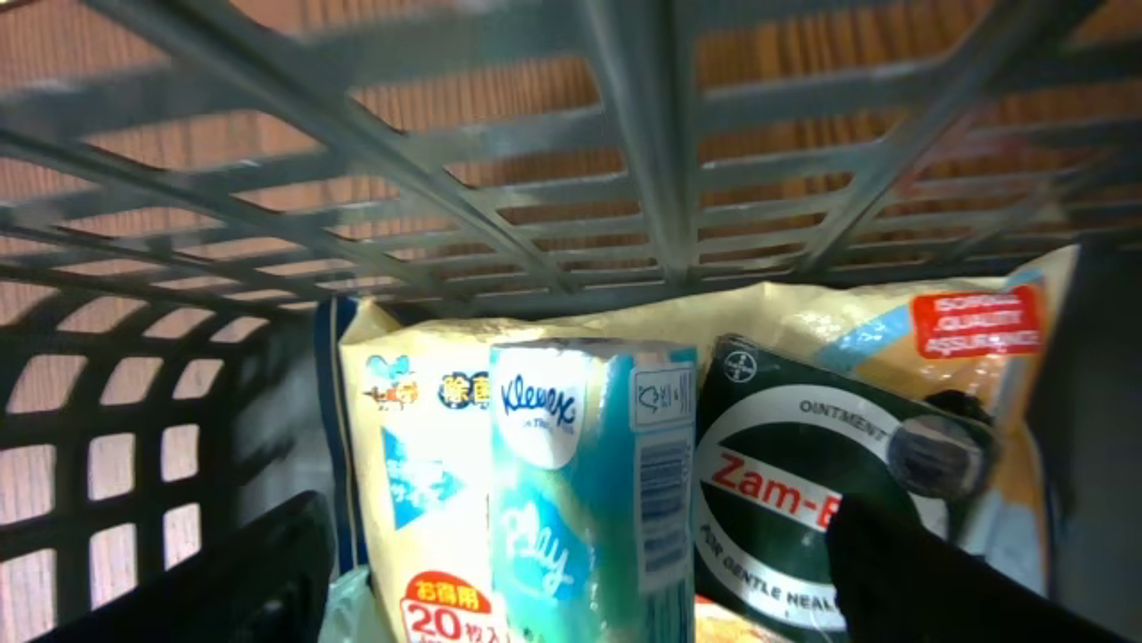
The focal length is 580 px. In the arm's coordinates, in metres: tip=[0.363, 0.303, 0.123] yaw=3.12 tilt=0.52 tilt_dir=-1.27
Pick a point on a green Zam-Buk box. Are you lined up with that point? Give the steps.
Green Zam-Buk box: pixel (810, 438)
Spot straight below the gripper: (587, 496)
Gap right in the image ≈ 0.048 m
Gap up in the image ≈ 0.009 m
Image right, in the arm's axes = (cos(yaw), sin(yaw)) = (cos(3.12), sin(3.12)) = (-1.000, 0.022)
Image up, in the arm's axes = (-sin(yaw), cos(yaw)) = (-0.022, -1.000)
Move = gap right * image right + gap up * image up = 0.048 * (-1.000, 0.022) + 0.009 * (-0.022, -1.000) = (-0.048, -0.008) m
Target = tip + move = (0.363, 0.303) + (-0.048, -0.008) = (0.315, 0.295) m
Length of the move = sqrt((-0.048)^2 + (-0.008)^2) = 0.049 m
Lined up (within 0.02 m)? 0.049 >= 0.02, so no
